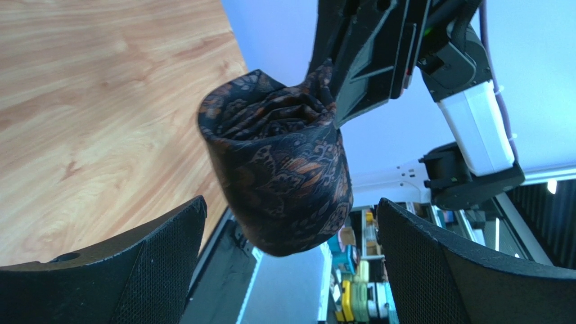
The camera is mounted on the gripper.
1. Is the camera closer to point 159,21 than to point 371,92?
No.
2. Which has the larger distance to the camera, point 538,150 or point 64,263?
Point 538,150.
3. distance from camera to point 549,88 in millimeters?
634 millimetres.
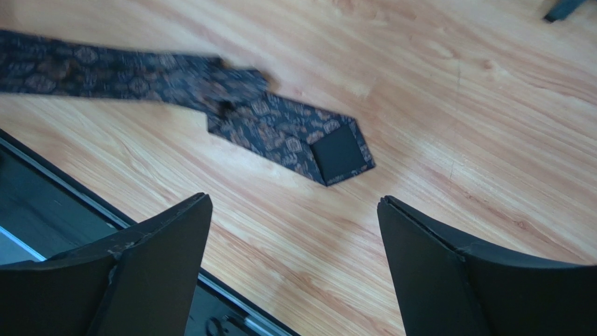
4. Is the camera closer to point 348,17 than to point 387,222?
No.
5. Which has the larger distance to the camera, point 241,153 or point 510,77?
Point 241,153.
6. distance from camera to point 119,91 in millimeters?
381 millimetres.
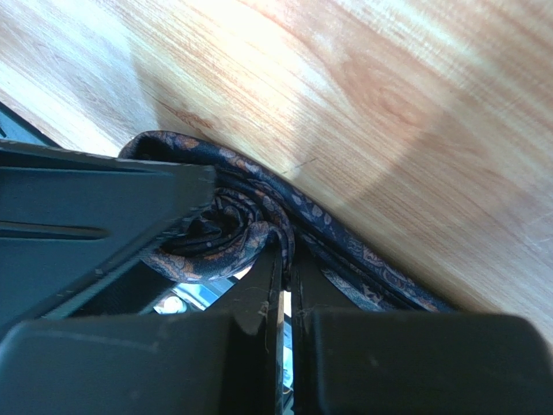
7. Is the camera closer to point 125,23 than to point 313,229?
Yes.
8. Which has the larger distance to the camera, point 326,37 or point 104,205?
Point 104,205.
9. distance from camera to point 242,158 in millimeters?
121 millimetres.
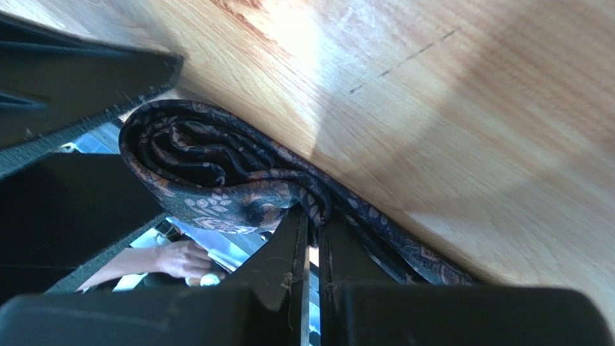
10. Is the camera closer to point 276,284 than to point 525,78?
No.
11. Which has the larger distance to the camera, point 285,13 or point 324,239?
Point 324,239.
12. distance from camera to point 60,191 in millimeters?
170 millimetres.
